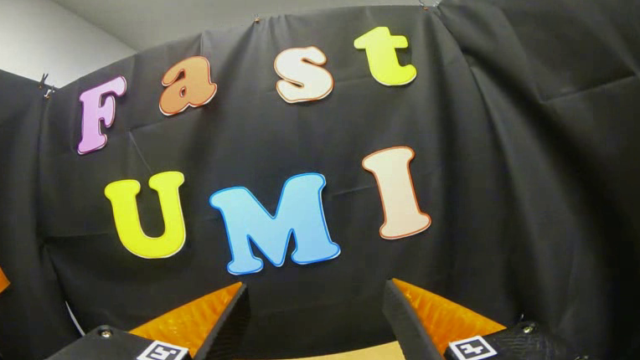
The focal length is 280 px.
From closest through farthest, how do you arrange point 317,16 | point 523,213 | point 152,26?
point 523,213 < point 317,16 < point 152,26

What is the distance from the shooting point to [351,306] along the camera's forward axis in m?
0.744

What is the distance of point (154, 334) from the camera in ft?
0.254

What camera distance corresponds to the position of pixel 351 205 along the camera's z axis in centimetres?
79.5

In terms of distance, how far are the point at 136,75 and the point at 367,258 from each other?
113.0 cm

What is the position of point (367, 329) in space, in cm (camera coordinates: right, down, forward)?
(15.3, 54.1, 73.1)

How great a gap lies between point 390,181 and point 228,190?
49.4 cm

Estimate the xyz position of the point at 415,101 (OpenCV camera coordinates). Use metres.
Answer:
(0.334, -0.305, 0.857)

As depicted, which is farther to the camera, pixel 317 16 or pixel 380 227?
pixel 317 16

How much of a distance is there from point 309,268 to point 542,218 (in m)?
0.700

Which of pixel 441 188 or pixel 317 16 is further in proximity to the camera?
pixel 317 16

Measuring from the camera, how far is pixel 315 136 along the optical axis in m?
0.829

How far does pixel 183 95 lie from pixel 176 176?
1.069 feet

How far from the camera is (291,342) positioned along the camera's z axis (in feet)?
2.369

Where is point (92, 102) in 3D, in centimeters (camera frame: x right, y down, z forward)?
(-91.0, -34.4, 74.9)

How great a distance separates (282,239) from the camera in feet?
2.533

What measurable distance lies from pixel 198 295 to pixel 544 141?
1.172 meters

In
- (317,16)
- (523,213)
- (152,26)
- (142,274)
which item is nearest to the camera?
(523,213)

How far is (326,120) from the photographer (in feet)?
2.752

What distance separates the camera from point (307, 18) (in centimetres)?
94.5

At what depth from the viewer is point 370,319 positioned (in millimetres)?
736

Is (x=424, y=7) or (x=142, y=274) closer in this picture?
(x=142, y=274)

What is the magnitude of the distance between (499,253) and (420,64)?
0.800 metres
